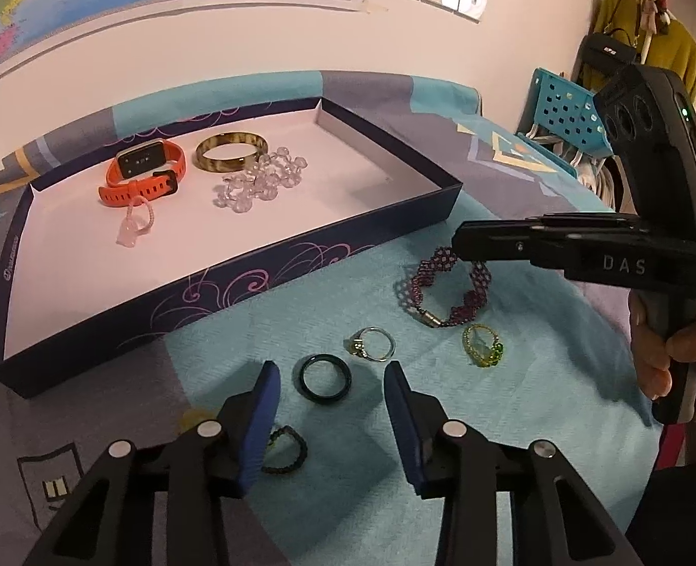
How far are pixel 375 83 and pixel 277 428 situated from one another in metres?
0.45

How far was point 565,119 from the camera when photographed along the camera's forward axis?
23.34 inches

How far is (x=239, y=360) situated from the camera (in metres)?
0.13

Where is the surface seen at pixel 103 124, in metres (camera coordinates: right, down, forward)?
(-0.242, -0.163, 0.210)

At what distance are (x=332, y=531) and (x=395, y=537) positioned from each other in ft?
0.08

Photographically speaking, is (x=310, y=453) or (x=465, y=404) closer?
(x=310, y=453)

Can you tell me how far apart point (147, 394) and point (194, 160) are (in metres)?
0.19

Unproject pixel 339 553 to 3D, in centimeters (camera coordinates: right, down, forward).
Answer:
(-0.1, 9.8, 8.1)

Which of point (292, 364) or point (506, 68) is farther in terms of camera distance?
point (506, 68)

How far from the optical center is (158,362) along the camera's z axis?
0.12m

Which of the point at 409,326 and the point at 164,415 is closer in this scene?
the point at 164,415

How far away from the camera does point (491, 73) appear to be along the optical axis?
0.51 metres

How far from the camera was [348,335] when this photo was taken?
0.14 m

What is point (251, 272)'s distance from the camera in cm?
13.5

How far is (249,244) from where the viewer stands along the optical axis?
170 millimetres

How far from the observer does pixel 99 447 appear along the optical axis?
0.278 ft

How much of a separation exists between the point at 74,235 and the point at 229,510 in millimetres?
197

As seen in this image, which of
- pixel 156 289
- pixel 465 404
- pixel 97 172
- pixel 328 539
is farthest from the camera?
pixel 97 172

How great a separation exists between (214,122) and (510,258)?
0.26 metres

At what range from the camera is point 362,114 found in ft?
1.06

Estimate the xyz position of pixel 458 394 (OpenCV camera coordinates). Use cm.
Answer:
(5.2, 5.2, 13.2)

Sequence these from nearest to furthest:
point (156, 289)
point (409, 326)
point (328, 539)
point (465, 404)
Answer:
point (328, 539) < point (156, 289) < point (465, 404) < point (409, 326)

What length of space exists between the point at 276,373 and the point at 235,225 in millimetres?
105
